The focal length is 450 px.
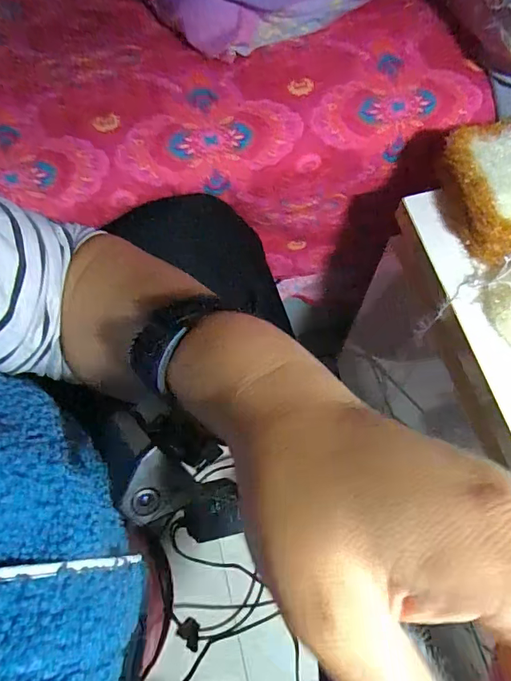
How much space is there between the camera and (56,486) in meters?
0.222

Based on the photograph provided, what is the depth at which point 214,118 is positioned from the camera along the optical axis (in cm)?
39.6

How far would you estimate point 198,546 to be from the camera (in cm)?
71.9

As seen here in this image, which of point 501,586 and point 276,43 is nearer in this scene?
point 501,586

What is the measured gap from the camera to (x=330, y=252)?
0.548m

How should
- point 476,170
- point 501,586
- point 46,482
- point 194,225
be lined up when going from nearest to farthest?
point 501,586 < point 46,482 < point 476,170 < point 194,225

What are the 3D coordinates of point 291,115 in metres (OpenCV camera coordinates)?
(0.034, -0.201, 0.397)

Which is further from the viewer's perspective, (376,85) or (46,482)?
(376,85)

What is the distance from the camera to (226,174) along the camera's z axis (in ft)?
1.324

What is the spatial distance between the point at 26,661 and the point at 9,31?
53.1 centimetres

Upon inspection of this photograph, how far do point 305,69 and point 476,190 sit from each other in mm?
190

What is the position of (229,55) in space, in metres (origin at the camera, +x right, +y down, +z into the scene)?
(-0.021, -0.262, 0.412)

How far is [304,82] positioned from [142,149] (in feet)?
0.505

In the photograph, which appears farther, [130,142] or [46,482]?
[130,142]

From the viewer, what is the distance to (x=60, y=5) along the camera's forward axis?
0.462 metres

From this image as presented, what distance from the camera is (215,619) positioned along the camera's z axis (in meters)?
0.680

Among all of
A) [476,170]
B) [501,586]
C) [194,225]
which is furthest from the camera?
[194,225]

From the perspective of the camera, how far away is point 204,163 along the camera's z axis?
15.65 inches

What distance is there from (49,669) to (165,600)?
57.3 centimetres

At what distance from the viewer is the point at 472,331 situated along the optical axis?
0.327m

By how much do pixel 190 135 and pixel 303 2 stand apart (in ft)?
0.473

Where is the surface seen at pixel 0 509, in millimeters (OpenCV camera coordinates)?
(-109, 72, 201)

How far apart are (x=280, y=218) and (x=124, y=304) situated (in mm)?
279
